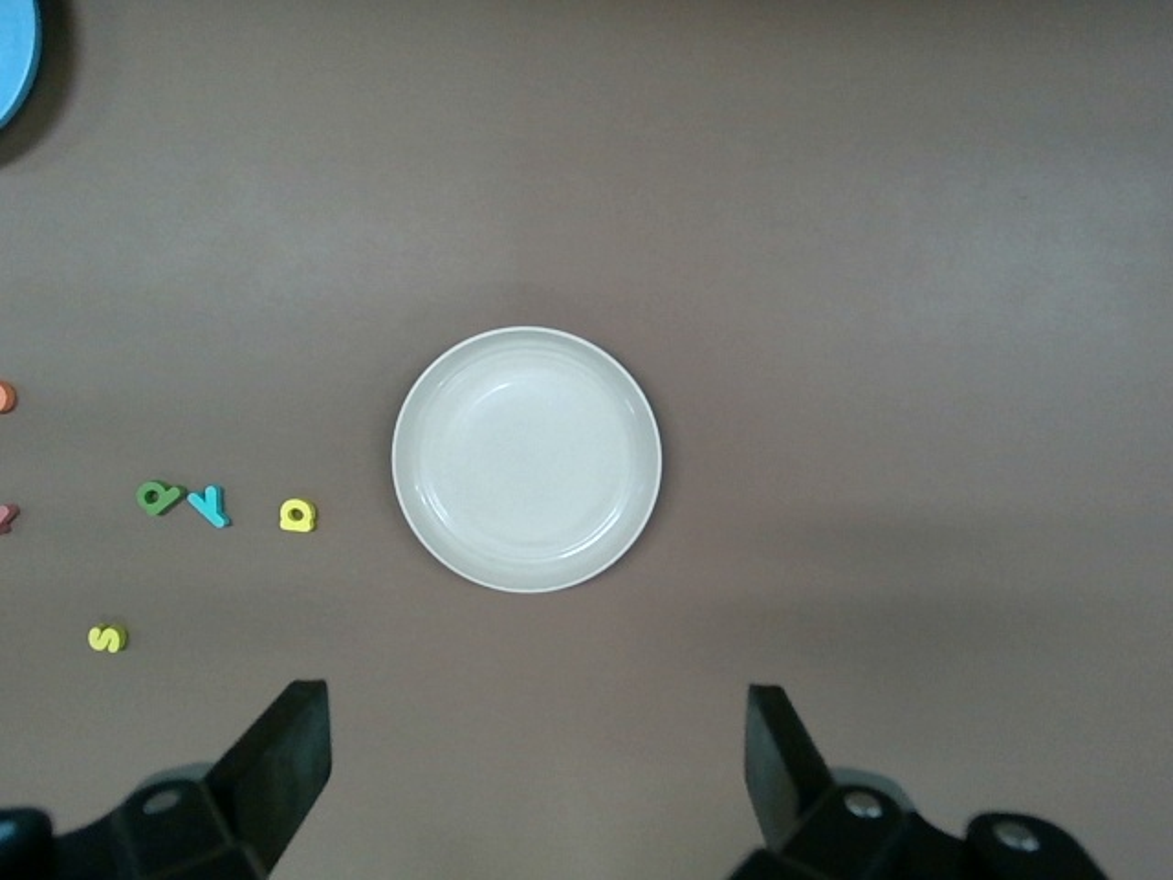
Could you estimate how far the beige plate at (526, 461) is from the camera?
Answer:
Seen from the camera, the beige plate at (526, 461) lies at a depth of 54.2 centimetres.
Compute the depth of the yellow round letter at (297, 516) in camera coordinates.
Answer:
The photo places the yellow round letter at (297, 516) at a depth of 55.2 centimetres.
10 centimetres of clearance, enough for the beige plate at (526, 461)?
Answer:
no
